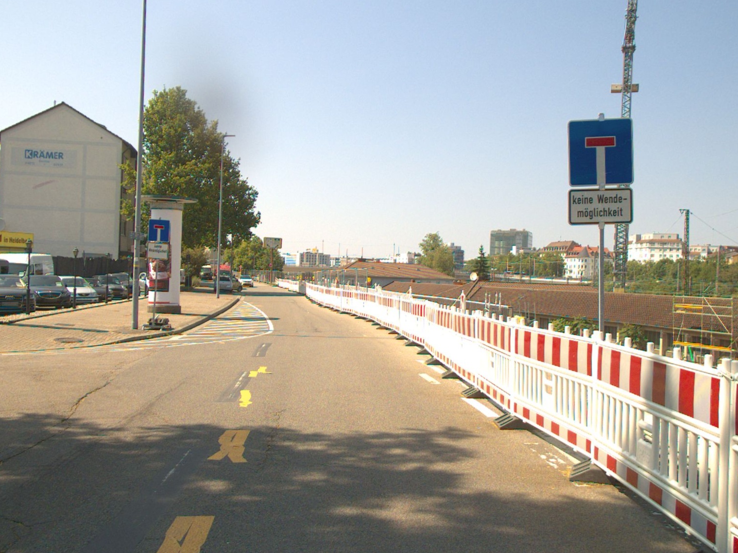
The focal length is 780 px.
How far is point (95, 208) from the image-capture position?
6801 cm

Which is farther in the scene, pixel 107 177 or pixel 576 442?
pixel 107 177

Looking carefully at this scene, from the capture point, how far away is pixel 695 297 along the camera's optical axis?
57172 millimetres

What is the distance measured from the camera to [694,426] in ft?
15.0

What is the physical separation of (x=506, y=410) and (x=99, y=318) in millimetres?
19816

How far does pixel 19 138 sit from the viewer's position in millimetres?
67029

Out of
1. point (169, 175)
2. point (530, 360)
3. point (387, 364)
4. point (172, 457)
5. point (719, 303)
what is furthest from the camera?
point (169, 175)

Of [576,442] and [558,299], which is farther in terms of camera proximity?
[558,299]

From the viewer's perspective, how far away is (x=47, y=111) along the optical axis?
6724 centimetres

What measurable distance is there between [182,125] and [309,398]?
61256mm

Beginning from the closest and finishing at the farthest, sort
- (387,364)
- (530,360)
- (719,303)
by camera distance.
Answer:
1. (530,360)
2. (387,364)
3. (719,303)

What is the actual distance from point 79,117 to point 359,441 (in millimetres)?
66883

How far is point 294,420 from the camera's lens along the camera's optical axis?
8387 mm

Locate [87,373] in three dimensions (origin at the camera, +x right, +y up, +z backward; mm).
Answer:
(-4553, -1492, -12606)

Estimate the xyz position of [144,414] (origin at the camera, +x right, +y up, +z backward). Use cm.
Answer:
(-254, -149, -883)

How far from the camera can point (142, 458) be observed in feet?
21.8

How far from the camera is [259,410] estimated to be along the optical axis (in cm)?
917

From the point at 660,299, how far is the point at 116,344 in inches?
1947

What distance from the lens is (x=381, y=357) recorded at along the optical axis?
51.5ft

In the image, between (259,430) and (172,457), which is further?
(259,430)

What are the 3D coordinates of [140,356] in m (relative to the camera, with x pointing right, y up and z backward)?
(-4.62, -1.54, -15.74)

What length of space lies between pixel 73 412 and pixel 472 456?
470 centimetres

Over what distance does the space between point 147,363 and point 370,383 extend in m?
4.74
